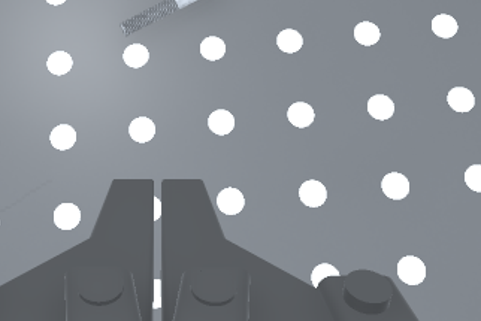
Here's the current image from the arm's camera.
hmm, the surface at (221, 166)... left of my hand or right?
Answer:
That's right.
To get my fingers lined up with the bolt at (175, 2), which way and how far do I move sideways?
Answer:
Estimate: 0.4cm to the right.
I need to know whether the surface at (463, 182) is less than 5.5cm from the hand's fingertips. (yes/no)
Answer:
no
What's the approach-axis offset to the bolt at (175, 2) from the fingertips?
Answer:
Around 9.2cm forward.
